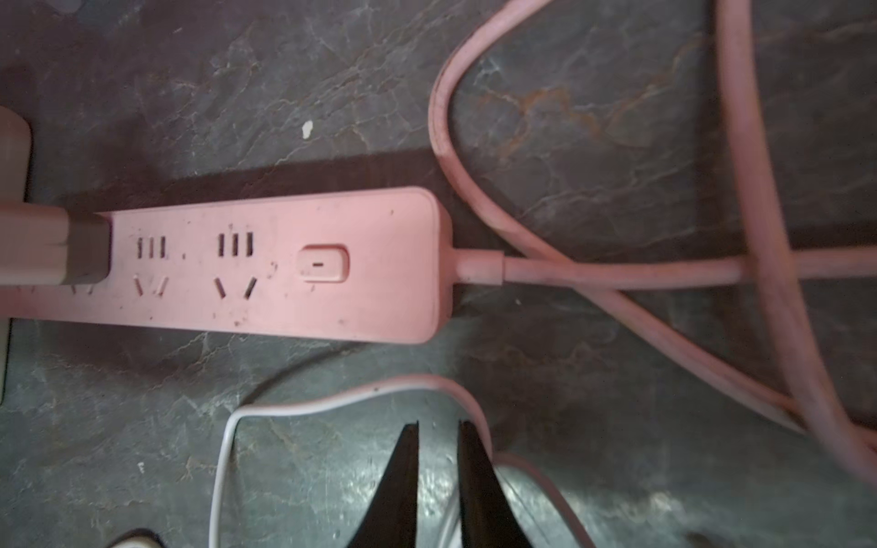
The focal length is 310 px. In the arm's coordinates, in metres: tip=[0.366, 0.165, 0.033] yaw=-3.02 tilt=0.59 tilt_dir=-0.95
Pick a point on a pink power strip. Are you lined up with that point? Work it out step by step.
Pink power strip: pixel (324, 265)
Spot straight below the gripper: (451, 417)
Error right in the picture ≈ -0.034 m
Error up in the picture ≈ 0.052 m
Picture right, in the arm's axes = (cos(yaw), sin(yaw)) = (cos(-3.02), sin(-3.02)) = (-0.993, -0.121)
Picture up, in the arm's axes = (-sin(yaw), cos(yaw)) = (0.121, -0.993)
Move = error right × picture right + error up × picture up = -0.034 × (-0.993, -0.121) + 0.052 × (0.121, -0.993) = (0.040, -0.048) m
Target = tip + move = (0.366, 0.165) + (0.040, -0.048) = (0.406, 0.117) m
Distance to move = √(0.040² + (-0.048)²) = 0.062 m
Lined up (within 0.02 m)? 0.062 ≥ 0.02, so no
